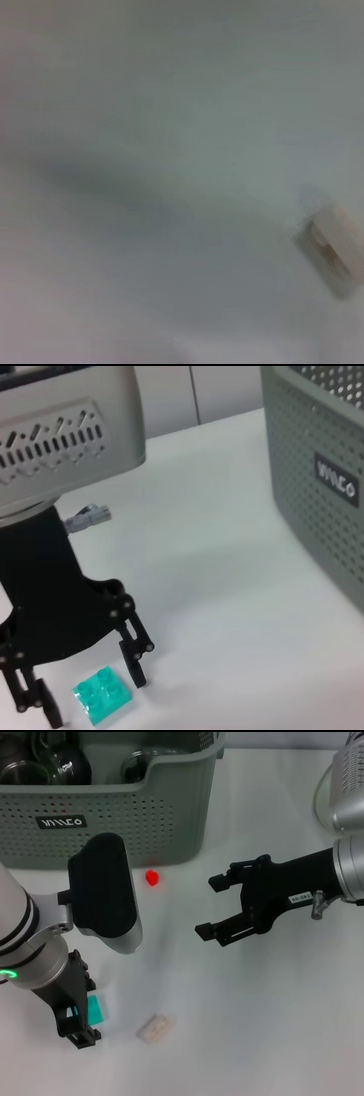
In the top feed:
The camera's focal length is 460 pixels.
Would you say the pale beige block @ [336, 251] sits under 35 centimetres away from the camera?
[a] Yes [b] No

a

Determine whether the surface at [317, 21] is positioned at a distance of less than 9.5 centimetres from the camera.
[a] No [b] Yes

a

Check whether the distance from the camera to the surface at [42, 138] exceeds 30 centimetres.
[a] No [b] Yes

a

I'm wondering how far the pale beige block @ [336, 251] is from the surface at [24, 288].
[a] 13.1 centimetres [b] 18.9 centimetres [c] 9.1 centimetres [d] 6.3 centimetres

a

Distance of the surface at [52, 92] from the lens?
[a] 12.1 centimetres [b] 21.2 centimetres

b

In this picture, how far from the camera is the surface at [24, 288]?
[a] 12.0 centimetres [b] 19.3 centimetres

b

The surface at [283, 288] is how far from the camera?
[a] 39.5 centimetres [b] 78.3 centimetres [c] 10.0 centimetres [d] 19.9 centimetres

d

